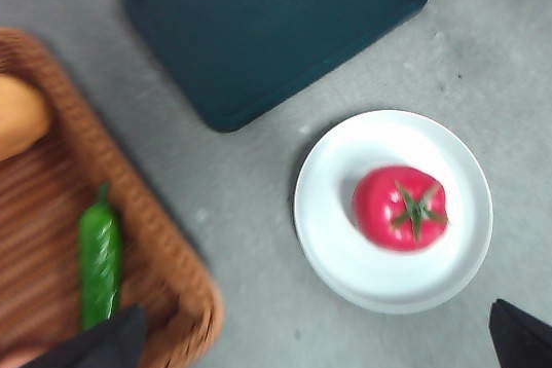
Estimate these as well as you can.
> Along the approach vector, what's the offset from the TCP to the dark tray at (x=245, y=30)? Round it. Don't use digits.
Thirty-seven centimetres.
> How far is the dark tray at (x=245, y=30) laterally from where the fingertips are? Round it. Don't use digits.
Seven centimetres to the left.
> Vertical misalignment, gripper frame, to the dark tray at (x=245, y=30): how much and which way? Round it. Don't use digits.
Seven centimetres up.
> Forward gap along the gripper's axis between gripper tips and the plate at (x=381, y=280)? Round it. Don't use digits.
Twenty-seven centimetres.
> Are my fingertips within 45 centimetres of the green chili pepper at (x=101, y=241)? (Y/N)
Y.
> Relative to my fingertips, how far to the side is the plate at (x=381, y=280)? Round it. Don't use digits.
Six centimetres to the right.
